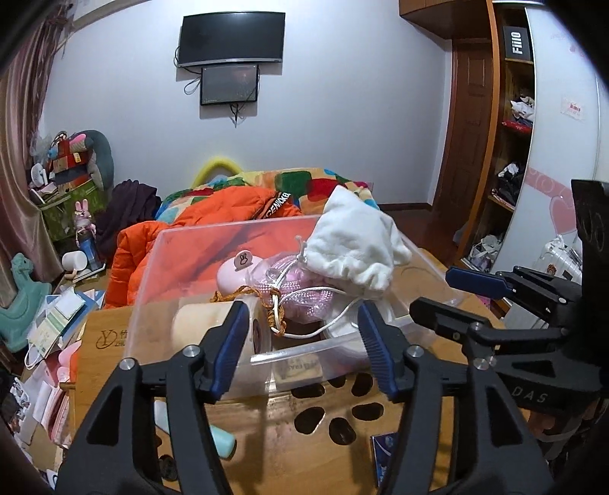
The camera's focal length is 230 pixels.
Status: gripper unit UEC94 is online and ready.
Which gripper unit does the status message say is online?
The gripper unit that is online is UEC94.
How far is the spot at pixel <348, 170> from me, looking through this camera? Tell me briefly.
About 1.952 metres.
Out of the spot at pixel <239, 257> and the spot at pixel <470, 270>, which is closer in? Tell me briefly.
Should be the spot at pixel <470, 270>.
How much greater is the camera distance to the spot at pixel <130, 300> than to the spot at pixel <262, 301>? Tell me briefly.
I'd say 0.089 metres.
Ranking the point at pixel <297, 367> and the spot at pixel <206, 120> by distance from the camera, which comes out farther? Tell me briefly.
Probably the spot at pixel <206, 120>.
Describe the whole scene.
A clear plastic bin holding a white cloth, a white cable and other small items sits on a wooden table, with black gripper fingers in the foreground. Behind it are an orange jacket and a colourful patterned blanket, and two dark screens hang on the pale wall. Piles of belongings fill the left side, and open shelves and a wooden door are on the right.
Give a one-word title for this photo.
Clutter
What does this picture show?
A gripper with black and blue fingers is in front of a clear plastic bin of assorted items on a wooden table in a cluttered bedroom.
